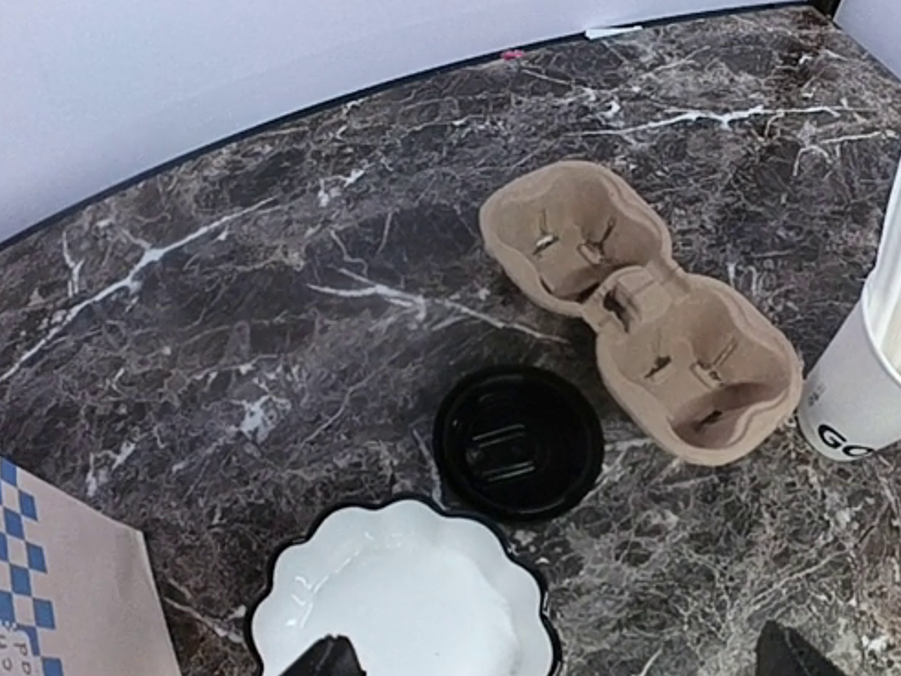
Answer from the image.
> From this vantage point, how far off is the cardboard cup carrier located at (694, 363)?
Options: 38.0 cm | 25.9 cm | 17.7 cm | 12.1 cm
38.0 cm
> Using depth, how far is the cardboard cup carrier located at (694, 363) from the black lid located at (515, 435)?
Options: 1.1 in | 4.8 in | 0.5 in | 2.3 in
4.8 in
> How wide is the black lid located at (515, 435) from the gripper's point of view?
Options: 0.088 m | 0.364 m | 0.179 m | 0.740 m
0.088 m
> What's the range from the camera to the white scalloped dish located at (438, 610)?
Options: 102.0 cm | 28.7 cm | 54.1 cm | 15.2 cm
28.7 cm
